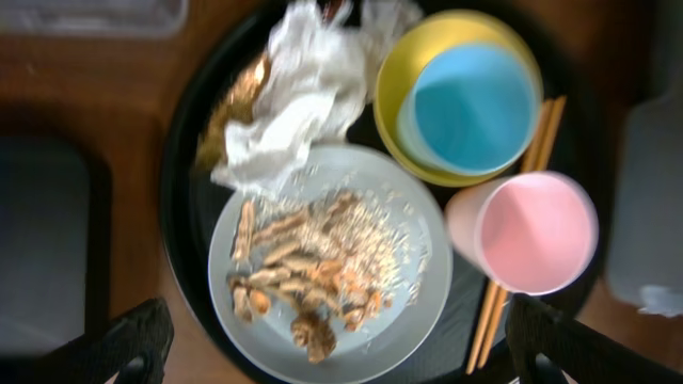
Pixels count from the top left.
<question>Sideways direction to move the gripper away from the black tray at (193, 198)?</question>
<answer>right</answer>
<question>gripper close to the pink cup at (523, 219): should it move right or left to back off?</question>
<answer>left</answer>
<question>Straight-line distance from the fingertips of the gripper to the plate at (352, 166): at most 0.1 m? (yes/no)</question>
<answer>no</answer>
